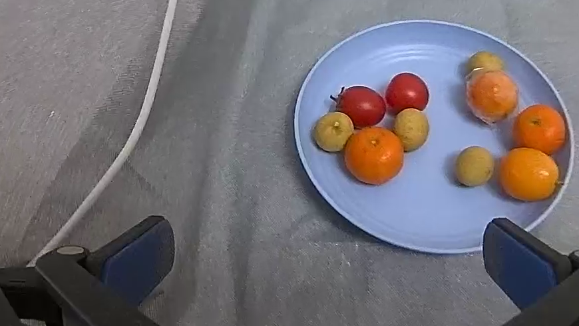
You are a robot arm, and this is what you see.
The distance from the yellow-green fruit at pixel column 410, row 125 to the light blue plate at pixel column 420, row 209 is 58 millimeters.
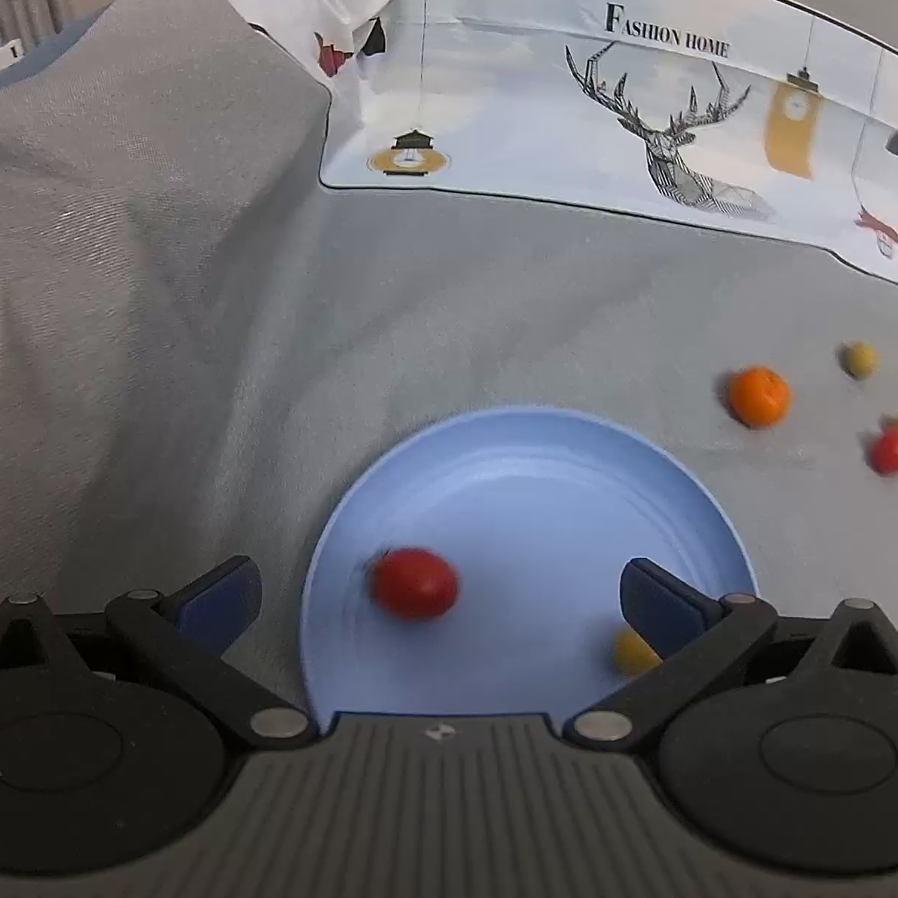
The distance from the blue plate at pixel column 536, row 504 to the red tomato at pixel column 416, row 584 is 72 millimeters.
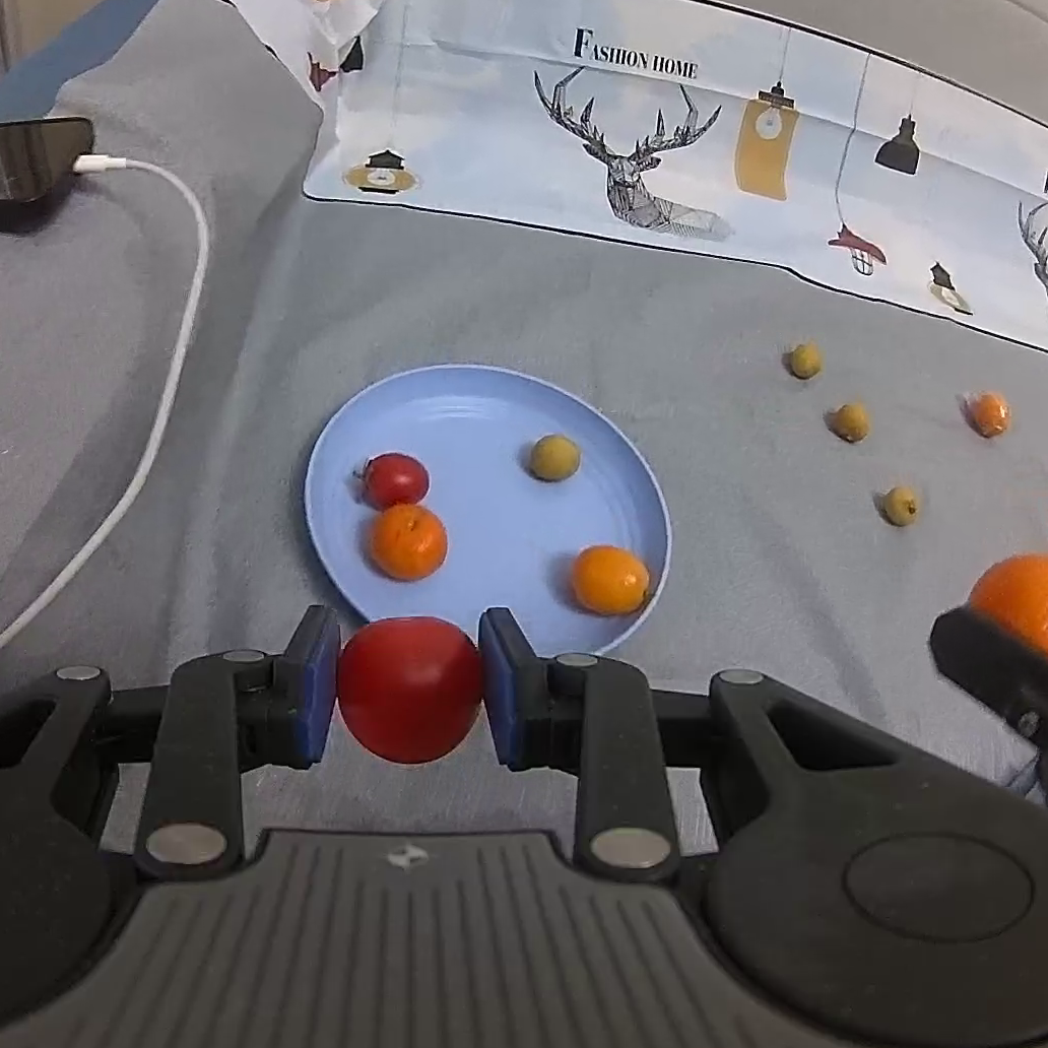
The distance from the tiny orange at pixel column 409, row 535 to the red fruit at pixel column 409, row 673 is 239 millimeters.
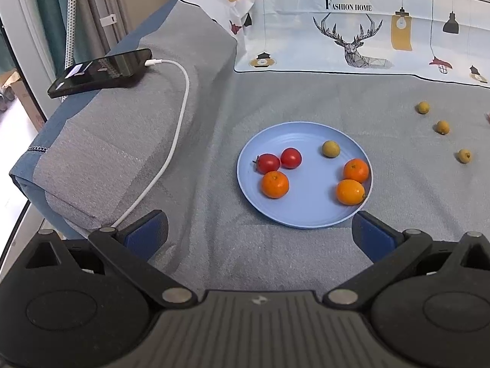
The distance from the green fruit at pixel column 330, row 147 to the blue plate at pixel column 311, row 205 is 103 millimeters.
